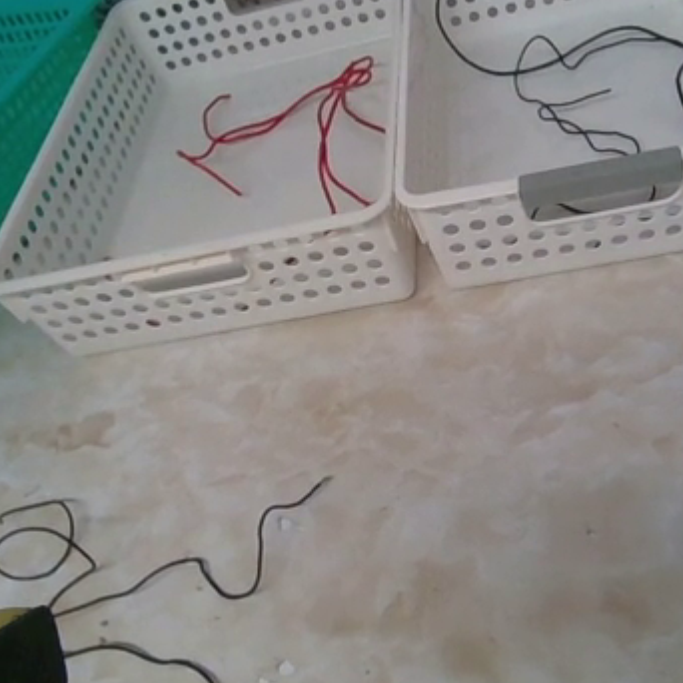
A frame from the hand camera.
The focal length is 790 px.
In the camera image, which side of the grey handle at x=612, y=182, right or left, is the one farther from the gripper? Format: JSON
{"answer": "right"}

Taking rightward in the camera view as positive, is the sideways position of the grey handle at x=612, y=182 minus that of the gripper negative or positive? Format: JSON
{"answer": "positive"}

